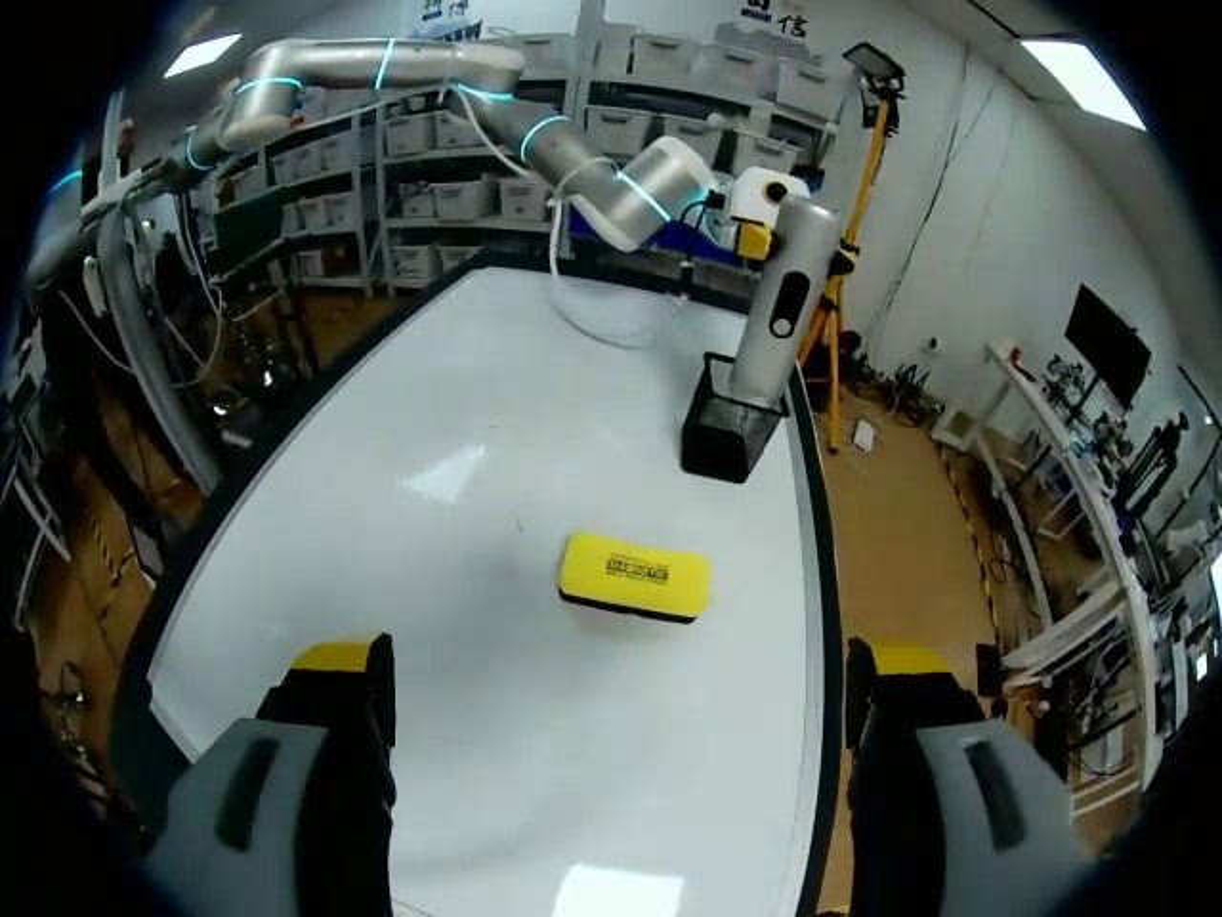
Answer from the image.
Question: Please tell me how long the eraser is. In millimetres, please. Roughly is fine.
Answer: Around 110 millimetres

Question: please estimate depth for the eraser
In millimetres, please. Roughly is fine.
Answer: Around 284 millimetres

